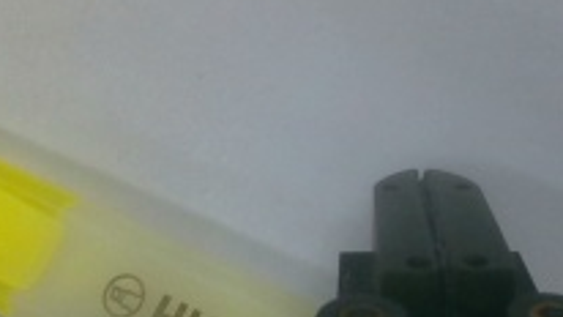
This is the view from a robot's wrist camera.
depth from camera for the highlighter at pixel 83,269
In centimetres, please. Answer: Approximately 10.5 centimetres.
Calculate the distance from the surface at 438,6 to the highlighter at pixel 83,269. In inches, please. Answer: Roughly 3.4 inches.
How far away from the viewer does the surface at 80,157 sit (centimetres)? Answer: Close to 12.8 centimetres.
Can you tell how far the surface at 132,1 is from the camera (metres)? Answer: It's roughly 0.139 metres from the lens.
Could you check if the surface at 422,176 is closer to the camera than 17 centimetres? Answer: yep
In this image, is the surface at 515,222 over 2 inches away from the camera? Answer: yep
